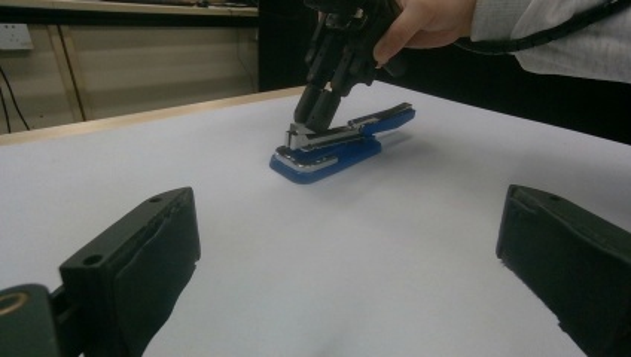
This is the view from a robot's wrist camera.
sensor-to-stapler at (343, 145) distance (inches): 13.7
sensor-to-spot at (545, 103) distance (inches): 28.0
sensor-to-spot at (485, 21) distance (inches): 11.8
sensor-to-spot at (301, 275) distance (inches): 7.9
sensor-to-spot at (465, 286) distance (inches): 8.1
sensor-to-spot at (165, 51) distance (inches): 57.1
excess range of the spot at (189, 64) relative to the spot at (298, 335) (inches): 54.5
